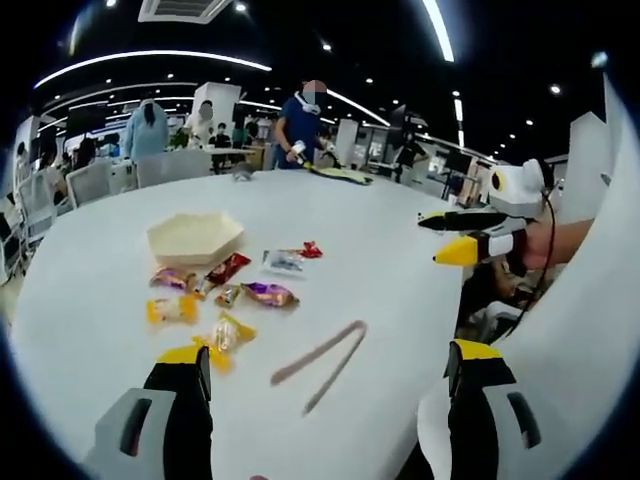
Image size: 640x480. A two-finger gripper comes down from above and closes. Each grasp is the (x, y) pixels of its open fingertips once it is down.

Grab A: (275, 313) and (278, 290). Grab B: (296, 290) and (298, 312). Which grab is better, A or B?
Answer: A

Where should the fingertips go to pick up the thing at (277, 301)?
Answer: [[237, 295], [298, 301]]

